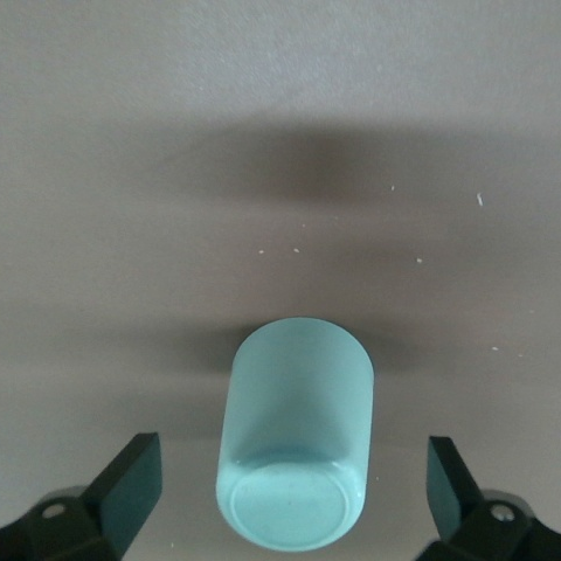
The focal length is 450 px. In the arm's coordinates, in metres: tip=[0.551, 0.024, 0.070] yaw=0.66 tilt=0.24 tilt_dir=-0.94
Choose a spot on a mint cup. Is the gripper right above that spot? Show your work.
Mint cup: at (298, 411)
Spot straight below the gripper: (299, 446)
Offset right in the image ≈ -0.001 m
Offset up in the image ≈ 0.006 m
Image right, in the arm's axes = (cos(yaw), sin(yaw)) = (cos(0.66), sin(0.66)) = (0.790, 0.613)
Image up, in the arm's axes = (-sin(yaw), cos(yaw)) = (-0.613, 0.790)
Move = offset right × image right + offset up × image up = -0.001 × (0.790, 0.613) + 0.006 × (-0.613, 0.790) = (-0.004, 0.004) m
Target = tip + move = (0.551, 0.024) + (-0.004, 0.004) = (0.547, 0.028) m
Distance to move = √((-0.004)² + 0.004²) = 0.006 m
Lined up (within 0.02 m)? 0.006 < 0.02, so yes
